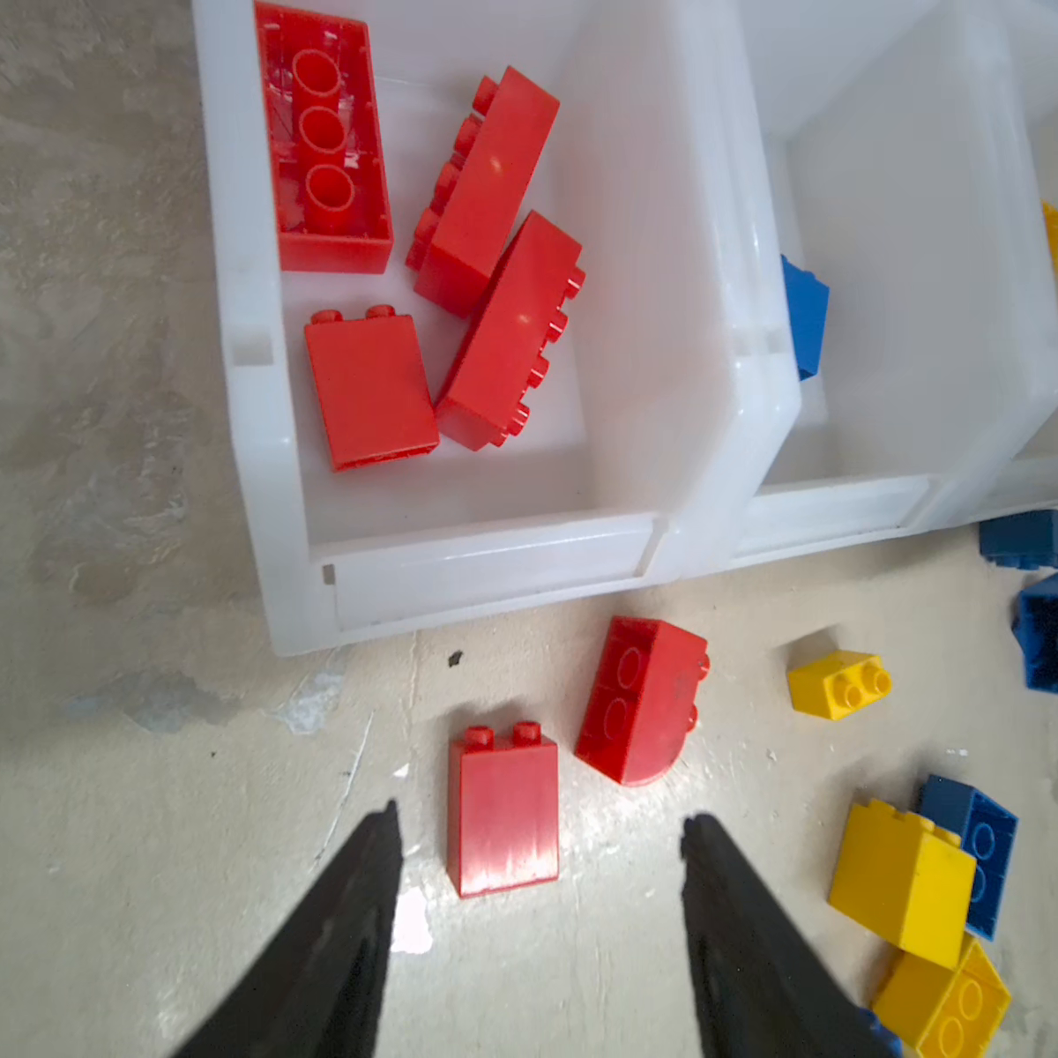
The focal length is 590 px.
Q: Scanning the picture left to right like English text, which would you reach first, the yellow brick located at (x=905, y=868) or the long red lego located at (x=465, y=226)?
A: the long red lego
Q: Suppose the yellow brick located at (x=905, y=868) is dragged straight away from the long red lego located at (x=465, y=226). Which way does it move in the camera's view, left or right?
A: right
